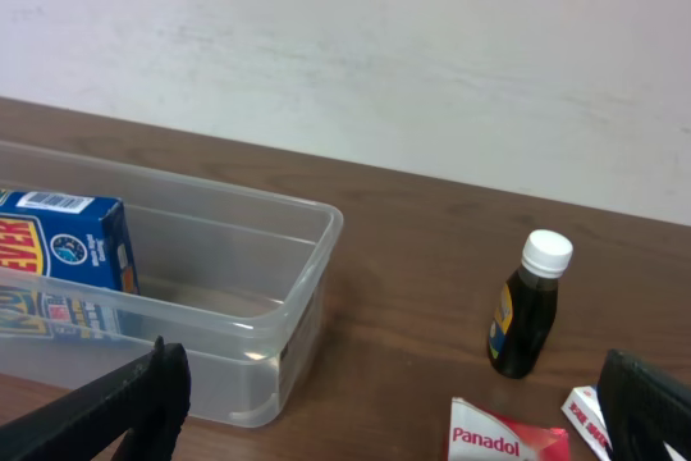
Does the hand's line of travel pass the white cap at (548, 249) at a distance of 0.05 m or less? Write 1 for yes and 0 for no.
0
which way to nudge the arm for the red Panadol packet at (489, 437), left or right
right
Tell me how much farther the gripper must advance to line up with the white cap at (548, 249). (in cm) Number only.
17.0
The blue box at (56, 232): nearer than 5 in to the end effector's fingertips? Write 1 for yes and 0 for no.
0
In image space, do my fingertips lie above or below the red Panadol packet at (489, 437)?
above
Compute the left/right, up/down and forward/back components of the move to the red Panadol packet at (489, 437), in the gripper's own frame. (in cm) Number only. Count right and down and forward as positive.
(5.5, 13.6, 9.4)
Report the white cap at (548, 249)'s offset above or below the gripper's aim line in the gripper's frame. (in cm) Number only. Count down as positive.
5.3
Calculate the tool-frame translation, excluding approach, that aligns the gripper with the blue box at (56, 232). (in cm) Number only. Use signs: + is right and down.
(-19.9, 3.2)
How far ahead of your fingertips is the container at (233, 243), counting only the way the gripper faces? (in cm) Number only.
22.1
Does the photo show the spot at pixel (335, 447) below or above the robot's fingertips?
below
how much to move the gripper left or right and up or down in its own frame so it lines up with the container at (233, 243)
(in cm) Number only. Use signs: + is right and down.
(-12.8, 7.6)
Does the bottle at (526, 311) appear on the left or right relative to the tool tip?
right
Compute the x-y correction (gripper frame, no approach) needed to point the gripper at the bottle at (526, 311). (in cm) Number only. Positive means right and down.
(9.2, 10.1)
